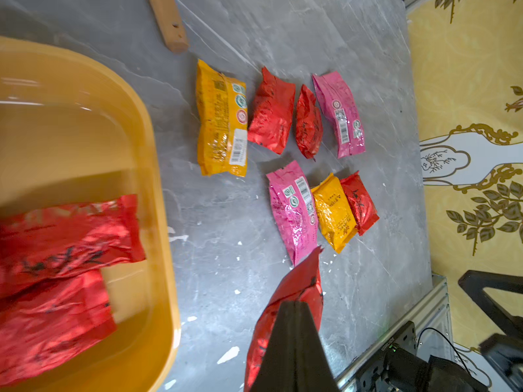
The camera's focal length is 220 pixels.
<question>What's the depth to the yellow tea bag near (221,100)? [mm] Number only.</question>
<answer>233</answer>
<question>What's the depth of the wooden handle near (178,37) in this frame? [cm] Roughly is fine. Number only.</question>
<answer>22</answer>
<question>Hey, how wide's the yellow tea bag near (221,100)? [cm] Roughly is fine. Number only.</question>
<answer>5</answer>
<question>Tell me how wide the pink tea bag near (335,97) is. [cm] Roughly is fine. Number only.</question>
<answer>5</answer>
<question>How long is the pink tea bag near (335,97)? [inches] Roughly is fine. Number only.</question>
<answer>5</answer>
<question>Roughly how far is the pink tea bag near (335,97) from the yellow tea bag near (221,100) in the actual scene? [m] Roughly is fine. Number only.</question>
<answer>0.19</answer>
